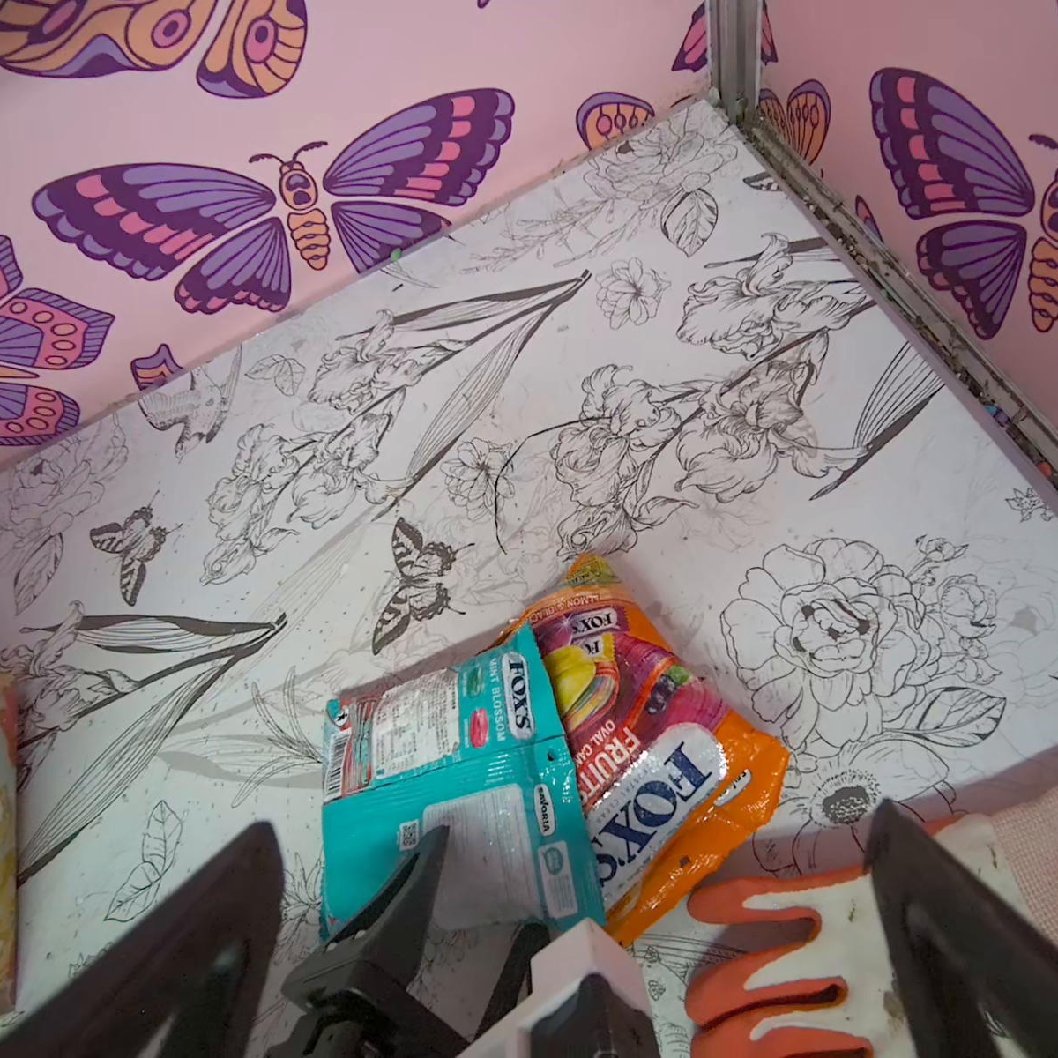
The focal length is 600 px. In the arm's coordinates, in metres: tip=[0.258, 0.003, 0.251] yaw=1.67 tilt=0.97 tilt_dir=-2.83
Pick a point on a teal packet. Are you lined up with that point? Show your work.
Teal packet: at (444, 747)
Spot straight below the gripper: (700, 843)
Offset right in the picture: about -0.125 m
Offset up in the picture: about 0.043 m
Picture right, in the arm's axes = (cos(yaw), sin(yaw)) = (cos(1.67), sin(1.67)) = (-0.099, 0.995)
Picture up, in the arm's axes = (-sin(yaw), cos(yaw)) = (-0.995, -0.099)
Move = offset right * picture right + offset up * picture up = -0.125 * (-0.099, 0.995) + 0.043 * (-0.995, -0.099) = (-0.030, -0.129) m
Target = tip + move = (0.258, 0.003) + (-0.030, -0.129) = (0.228, -0.126) m
Length of the move = sqrt((-0.030)^2 + (-0.129)^2) = 0.132 m
Lined up (within 0.02 m)? 0.132 >= 0.02, so no
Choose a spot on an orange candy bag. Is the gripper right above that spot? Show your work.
Orange candy bag: at (680, 773)
Spot straight below the gripper: (700, 843)
Offset right in the picture: about -0.005 m
Offset up in the picture: about 0.028 m
Picture right, in the arm's axes = (cos(yaw), sin(yaw)) = (cos(1.67), sin(1.67)) = (-0.099, 0.995)
Picture up, in the arm's axes = (-sin(yaw), cos(yaw)) = (-0.995, -0.099)
Move = offset right * picture right + offset up * picture up = -0.005 * (-0.099, 0.995) + 0.028 * (-0.995, -0.099) = (-0.027, -0.008) m
Target = tip + move = (0.258, 0.003) + (-0.027, -0.008) = (0.231, -0.005) m
Length of the move = sqrt((-0.027)^2 + (-0.008)^2) = 0.028 m
Lined up (within 0.02 m)? 0.028 >= 0.02, so no
